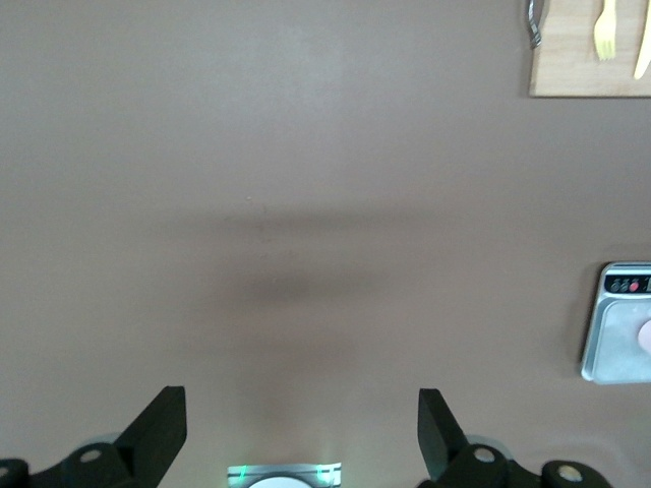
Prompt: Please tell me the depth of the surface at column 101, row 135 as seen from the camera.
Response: The z-distance from the camera to the surface at column 101, row 135 is 0.508 metres.

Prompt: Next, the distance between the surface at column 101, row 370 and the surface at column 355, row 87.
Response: Between the surface at column 101, row 370 and the surface at column 355, row 87, the distance is 0.560 metres.

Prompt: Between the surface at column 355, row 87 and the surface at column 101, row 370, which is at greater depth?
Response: Out of the surface at column 355, row 87 and the surface at column 101, row 370, the one further from the camera is the surface at column 101, row 370.

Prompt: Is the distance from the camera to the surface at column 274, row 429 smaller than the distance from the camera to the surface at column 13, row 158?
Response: No

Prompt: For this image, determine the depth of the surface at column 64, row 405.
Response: From where the picture was taken, the surface at column 64, row 405 is about 0.614 metres away.

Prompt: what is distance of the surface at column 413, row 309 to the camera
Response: The camera sees the surface at column 413, row 309 at a depth of 0.604 metres.

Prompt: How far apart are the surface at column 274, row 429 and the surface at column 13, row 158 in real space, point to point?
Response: The 3D distance between the surface at column 274, row 429 and the surface at column 13, row 158 comes to 0.545 metres.

